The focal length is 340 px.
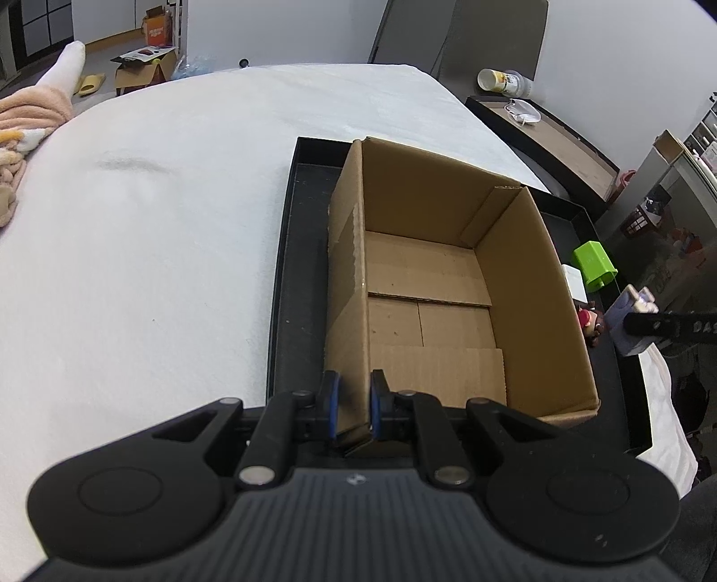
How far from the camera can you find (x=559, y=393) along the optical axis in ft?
0.605

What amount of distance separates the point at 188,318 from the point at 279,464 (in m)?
0.202

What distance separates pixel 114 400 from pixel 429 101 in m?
0.607

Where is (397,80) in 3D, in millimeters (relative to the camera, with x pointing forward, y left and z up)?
(524, -80, 402)

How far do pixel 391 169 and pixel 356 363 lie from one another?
159 millimetres

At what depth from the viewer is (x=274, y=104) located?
0.401 m

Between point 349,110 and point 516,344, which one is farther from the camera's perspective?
point 349,110

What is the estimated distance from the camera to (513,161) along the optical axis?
46.5cm

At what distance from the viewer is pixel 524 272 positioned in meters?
0.236

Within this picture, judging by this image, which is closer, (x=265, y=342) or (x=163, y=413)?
(x=163, y=413)

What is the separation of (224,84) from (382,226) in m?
0.371

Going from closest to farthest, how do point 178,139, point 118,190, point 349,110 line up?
point 118,190, point 178,139, point 349,110

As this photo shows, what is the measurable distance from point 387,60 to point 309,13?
0.440 meters

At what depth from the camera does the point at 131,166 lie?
0.297 meters

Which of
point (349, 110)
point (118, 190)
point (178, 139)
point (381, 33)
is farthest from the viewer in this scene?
point (381, 33)

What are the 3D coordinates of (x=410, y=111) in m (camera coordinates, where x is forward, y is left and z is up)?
(0.469, -0.090, 0.296)

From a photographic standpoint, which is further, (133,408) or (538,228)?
(538,228)

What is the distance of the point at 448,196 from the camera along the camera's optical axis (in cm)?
25.6

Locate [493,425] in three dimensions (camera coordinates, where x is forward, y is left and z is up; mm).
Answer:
(76, -36, -33)

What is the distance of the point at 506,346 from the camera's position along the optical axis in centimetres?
24.5

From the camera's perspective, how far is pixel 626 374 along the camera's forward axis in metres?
0.300

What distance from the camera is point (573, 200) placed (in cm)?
50.8

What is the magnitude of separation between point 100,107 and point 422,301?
549 millimetres
